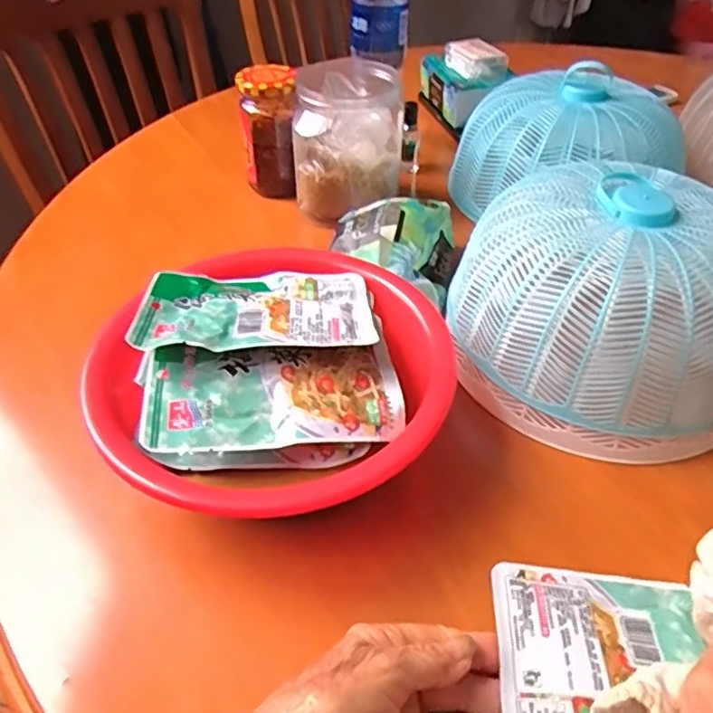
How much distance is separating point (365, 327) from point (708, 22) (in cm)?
252.3

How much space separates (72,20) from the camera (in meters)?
1.055

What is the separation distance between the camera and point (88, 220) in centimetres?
66.6

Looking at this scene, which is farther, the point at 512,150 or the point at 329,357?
the point at 512,150

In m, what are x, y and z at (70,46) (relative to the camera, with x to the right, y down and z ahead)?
(-0.466, -0.504, 1.009)

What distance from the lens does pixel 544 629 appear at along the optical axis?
32.9cm

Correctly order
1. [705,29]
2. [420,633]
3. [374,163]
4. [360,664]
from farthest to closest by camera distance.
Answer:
1. [705,29]
2. [374,163]
3. [420,633]
4. [360,664]

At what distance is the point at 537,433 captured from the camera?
0.439 meters

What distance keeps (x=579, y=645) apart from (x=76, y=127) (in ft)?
3.654

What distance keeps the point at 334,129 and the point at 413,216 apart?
0.419 feet

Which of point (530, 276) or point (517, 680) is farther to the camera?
point (530, 276)

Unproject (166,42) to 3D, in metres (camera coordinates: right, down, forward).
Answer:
(-0.347, -0.572, 1.128)

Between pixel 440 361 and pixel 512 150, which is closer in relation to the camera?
pixel 440 361

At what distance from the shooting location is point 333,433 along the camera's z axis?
1.186 ft

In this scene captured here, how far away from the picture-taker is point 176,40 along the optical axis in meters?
1.134

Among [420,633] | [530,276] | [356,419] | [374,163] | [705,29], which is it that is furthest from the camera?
[705,29]

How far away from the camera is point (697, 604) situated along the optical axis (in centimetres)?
33.8

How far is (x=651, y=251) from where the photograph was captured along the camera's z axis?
39.9cm

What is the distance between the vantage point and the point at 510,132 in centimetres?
61.2

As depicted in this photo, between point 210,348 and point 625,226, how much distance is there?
0.940 feet

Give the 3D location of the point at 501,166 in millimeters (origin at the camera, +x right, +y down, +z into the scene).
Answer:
(144, -188, 615)

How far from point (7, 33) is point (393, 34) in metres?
0.674

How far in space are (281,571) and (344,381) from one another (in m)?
0.132
